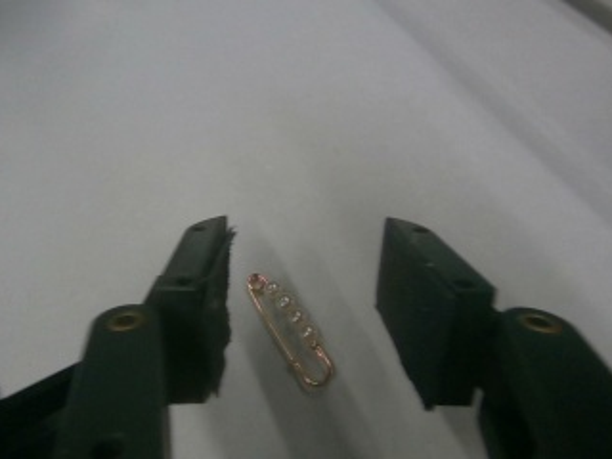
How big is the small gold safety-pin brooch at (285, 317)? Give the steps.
Physical span ≈ 3.8 cm
Endpoints: (261, 274), (324, 385)
Apparent span = sqrt((324 - 261)^2 + (385 - 274)^2) = 128 px
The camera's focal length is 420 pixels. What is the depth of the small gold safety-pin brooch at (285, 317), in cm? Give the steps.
Depth = focal length * physical span / apparent span = 420 * 3.8 / 128 = 12.5 cm
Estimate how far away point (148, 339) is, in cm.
6.5
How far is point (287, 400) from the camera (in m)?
0.116
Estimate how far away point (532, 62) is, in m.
0.167
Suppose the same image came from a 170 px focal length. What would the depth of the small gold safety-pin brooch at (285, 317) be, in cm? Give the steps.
Depth = focal length * physical span / apparent span = 170 * 3.8 / 128 = 5.0 cm
